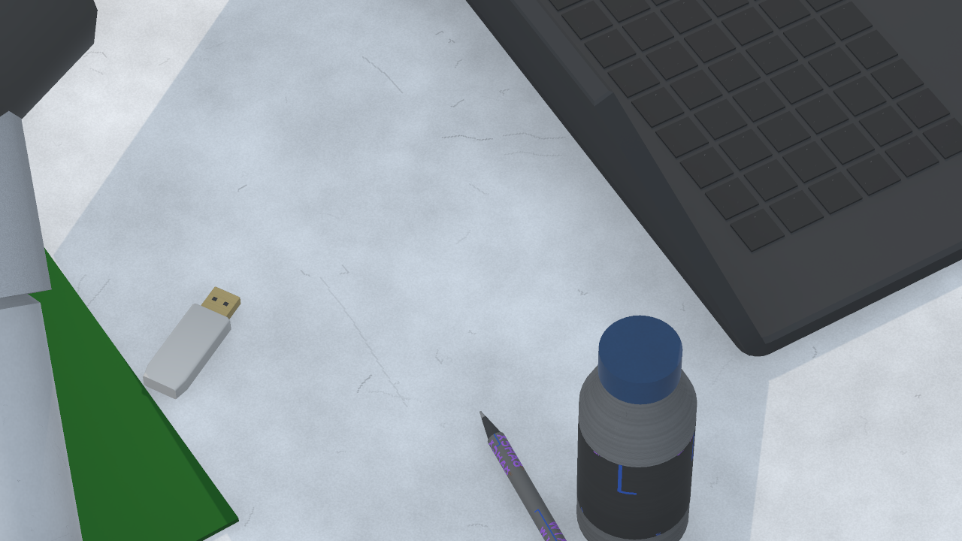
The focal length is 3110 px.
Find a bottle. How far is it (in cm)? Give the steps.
Location: (636, 436)
Opposite edges: (578, 427), (694, 430)
Size in the image = √((694 - 578)² + (430 - 427)²) = 116 px
Real size ≈ 4.2 cm
Distance = focal length × real size / size in the image = 3110 × 4.2 / 116 = 112.6 cm
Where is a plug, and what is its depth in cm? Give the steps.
Location: (192, 344)
Opposite edges: (175, 328), (211, 355)
Size in the image = √((211 - 175)² + (355 - 328)²) = 45 px
Real size ≈ 1.9 cm
Distance = focal length × real size / size in the image = 3110 × 1.9 / 45 = 131.3 cm
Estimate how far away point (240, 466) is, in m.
1.210
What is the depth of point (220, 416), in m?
1.224
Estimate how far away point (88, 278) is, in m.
1.267
